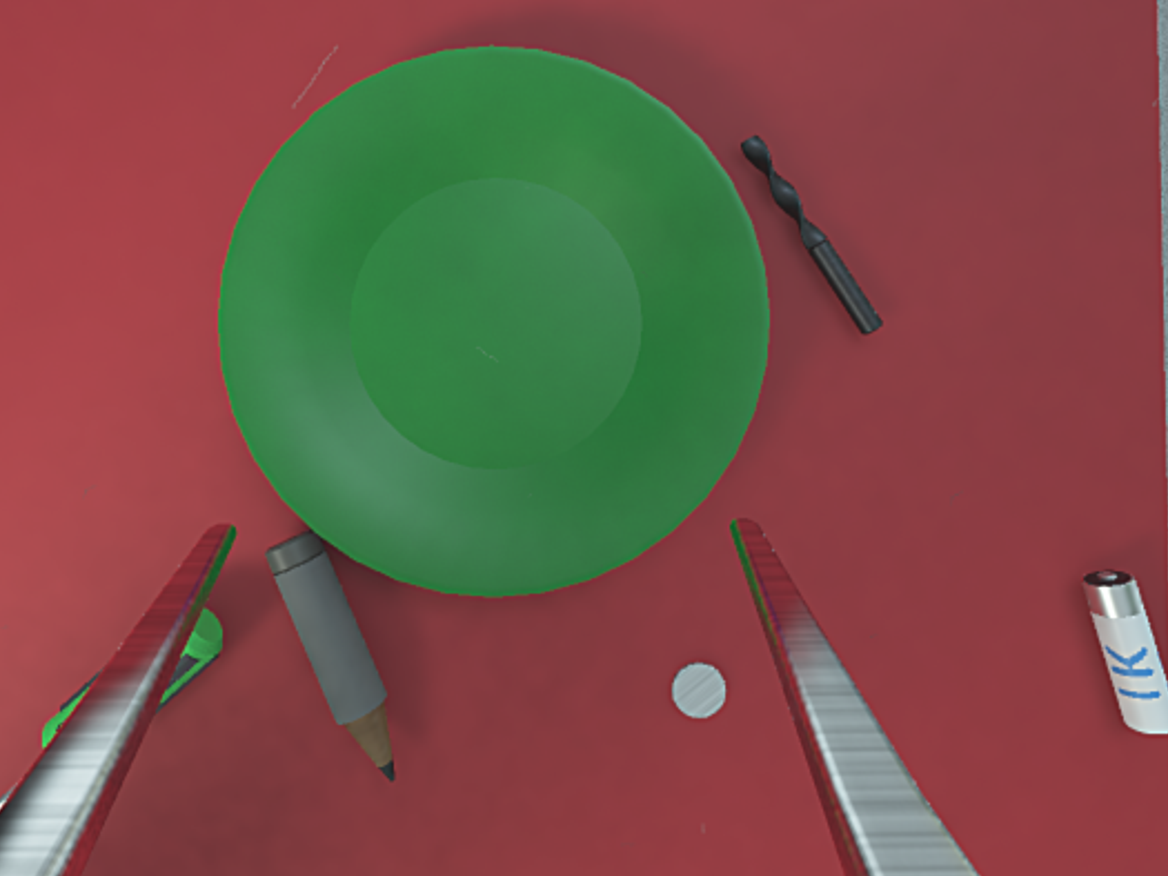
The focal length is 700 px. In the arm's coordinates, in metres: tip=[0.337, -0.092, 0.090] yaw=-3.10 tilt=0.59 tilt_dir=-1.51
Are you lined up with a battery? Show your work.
Battery: at (1131, 652)
Going straight down, the gripper lands at: (505, 471)
Gap right in the image: about 0.205 m
Gap up in the image: about -0.060 m
Image right, in the arm's axes = (cos(yaw), sin(yaw)) = (cos(-3.10), sin(-3.10)) = (-0.999, -0.042)
Image up, in the arm's axes = (-sin(yaw), cos(yaw)) = (0.042, -0.999)
Move = gap right * image right + gap up * image up = 0.205 * (-0.999, -0.042) + (-0.060) * (0.042, -0.999) = (-0.207, 0.051) m
Target = tip + move = (0.337, -0.092) + (-0.207, 0.051) = (0.130, -0.041) m
Distance to move = sqrt((-0.207)^2 + 0.051^2) = 0.213 m
Lined up (within 0.02 m)? 0.213 >= 0.02, so no
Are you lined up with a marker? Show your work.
Marker: at (334, 643)
Going straight down, the gripper lands at: (505, 471)
Gap right in the image: about -0.055 m
Gap up in the image: about -0.054 m
Image right, in the arm's axes = (cos(yaw), sin(yaw)) = (cos(-3.10), sin(-3.10)) = (-0.999, -0.042)
Image up, in the arm's axes = (-sin(yaw), cos(yaw)) = (0.042, -0.999)
Move = gap right * image right + gap up * image up = -0.055 * (-0.999, -0.042) + (-0.054) * (0.042, -0.999) = (0.053, 0.056) m
Target = tip + move = (0.337, -0.092) + (0.053, 0.056) = (0.390, -0.036) m
Distance to move = sqrt(0.053^2 + 0.056^2) = 0.077 m
Lined up (within 0.02 m)? 0.077 >= 0.02, so no
